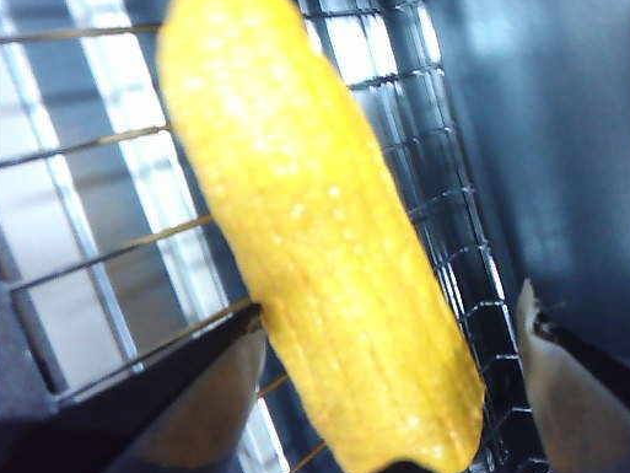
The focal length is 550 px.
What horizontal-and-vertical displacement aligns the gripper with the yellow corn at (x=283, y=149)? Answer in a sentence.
Lining the jaws up with the yellow corn requires a translation of 0.024 meters to the left and 0.042 meters up.
